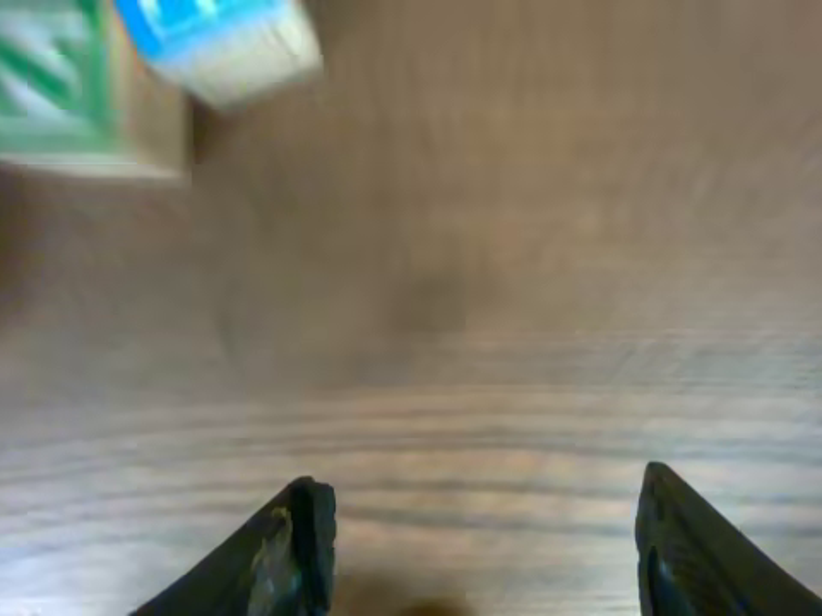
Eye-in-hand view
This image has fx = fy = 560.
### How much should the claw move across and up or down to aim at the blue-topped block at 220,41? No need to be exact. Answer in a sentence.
Move 47mm left and 72mm up.

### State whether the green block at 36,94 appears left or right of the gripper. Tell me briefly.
Left.

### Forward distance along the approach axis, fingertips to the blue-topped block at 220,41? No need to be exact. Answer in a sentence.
It's 47mm.

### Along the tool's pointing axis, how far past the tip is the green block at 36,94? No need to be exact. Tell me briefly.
42mm.

